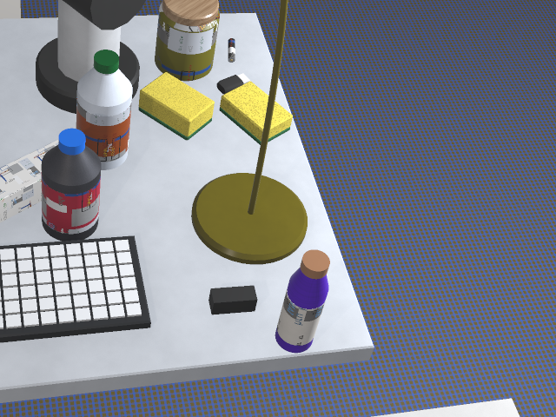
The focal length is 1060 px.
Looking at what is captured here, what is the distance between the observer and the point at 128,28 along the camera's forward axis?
1556 mm

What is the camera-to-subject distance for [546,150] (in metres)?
2.588

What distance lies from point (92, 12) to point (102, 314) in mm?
371

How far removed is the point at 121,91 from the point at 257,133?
22.0 centimetres

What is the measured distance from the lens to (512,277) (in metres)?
2.289

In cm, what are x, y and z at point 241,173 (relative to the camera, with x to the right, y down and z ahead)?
(-4.7, -4.5, 136.7)

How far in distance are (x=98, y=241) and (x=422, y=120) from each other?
1.474 metres

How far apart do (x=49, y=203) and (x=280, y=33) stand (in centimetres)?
34.4

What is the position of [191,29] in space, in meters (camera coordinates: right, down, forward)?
(-0.117, -0.241, 1.425)

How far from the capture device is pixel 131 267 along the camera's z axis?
1237 millimetres

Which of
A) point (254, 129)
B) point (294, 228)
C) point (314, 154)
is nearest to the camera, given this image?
point (294, 228)

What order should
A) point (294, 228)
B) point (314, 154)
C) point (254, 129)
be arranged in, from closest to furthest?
point (294, 228)
point (254, 129)
point (314, 154)

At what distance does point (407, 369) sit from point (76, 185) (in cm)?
106.4

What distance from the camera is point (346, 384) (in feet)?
6.677

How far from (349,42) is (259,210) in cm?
150.6

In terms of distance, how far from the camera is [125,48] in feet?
4.826

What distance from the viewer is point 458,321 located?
218.5 centimetres

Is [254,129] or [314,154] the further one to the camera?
[314,154]

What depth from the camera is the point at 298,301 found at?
1146 millimetres

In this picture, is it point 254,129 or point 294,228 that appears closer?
point 294,228

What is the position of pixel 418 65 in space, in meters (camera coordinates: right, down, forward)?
(0.362, -0.369, 2.733)

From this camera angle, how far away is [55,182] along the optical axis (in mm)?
1197
